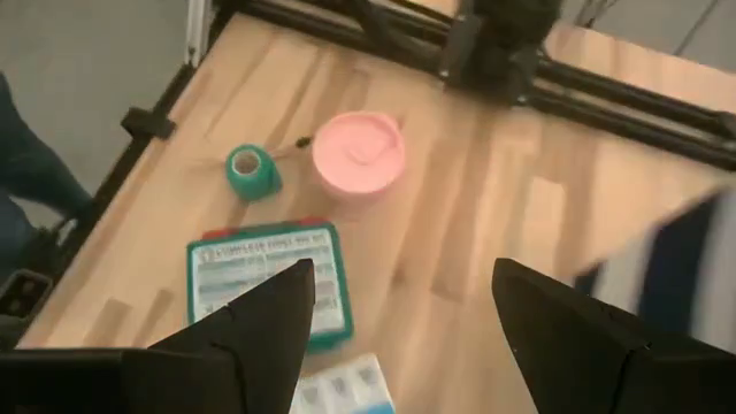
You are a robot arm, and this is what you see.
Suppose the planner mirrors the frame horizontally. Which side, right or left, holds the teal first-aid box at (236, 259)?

right

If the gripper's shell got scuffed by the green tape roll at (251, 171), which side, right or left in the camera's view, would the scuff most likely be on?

left

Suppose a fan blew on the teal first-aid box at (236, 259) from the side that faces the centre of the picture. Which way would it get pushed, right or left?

left

